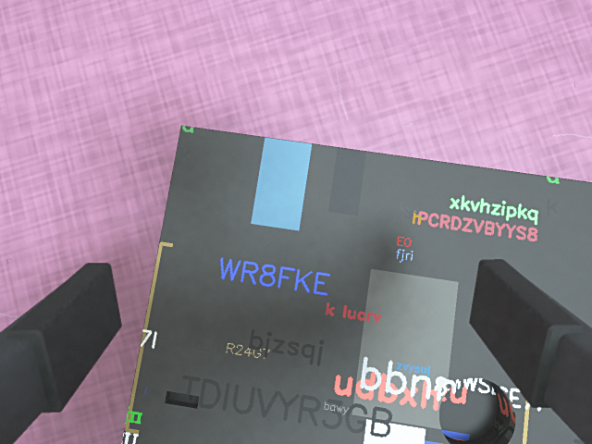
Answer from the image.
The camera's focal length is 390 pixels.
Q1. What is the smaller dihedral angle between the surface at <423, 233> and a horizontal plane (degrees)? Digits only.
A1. 0

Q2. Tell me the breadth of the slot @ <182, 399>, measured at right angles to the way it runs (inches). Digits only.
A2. 0.2

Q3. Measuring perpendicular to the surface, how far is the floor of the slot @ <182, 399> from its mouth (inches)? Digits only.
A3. 0.2

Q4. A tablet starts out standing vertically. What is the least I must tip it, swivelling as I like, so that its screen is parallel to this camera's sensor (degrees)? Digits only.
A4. 84

